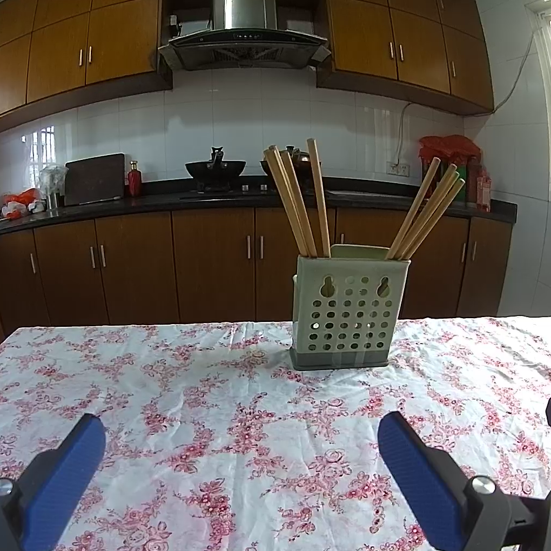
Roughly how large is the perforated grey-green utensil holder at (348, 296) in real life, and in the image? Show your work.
Real size ~ 15.2 cm
Edges: (346, 368), (353, 244)
Size in pixels = sqrt((353 - 346)**2 + (368 - 244)**2) = 124 px
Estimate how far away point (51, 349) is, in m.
0.44
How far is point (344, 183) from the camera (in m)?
1.84
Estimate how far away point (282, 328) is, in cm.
50.2
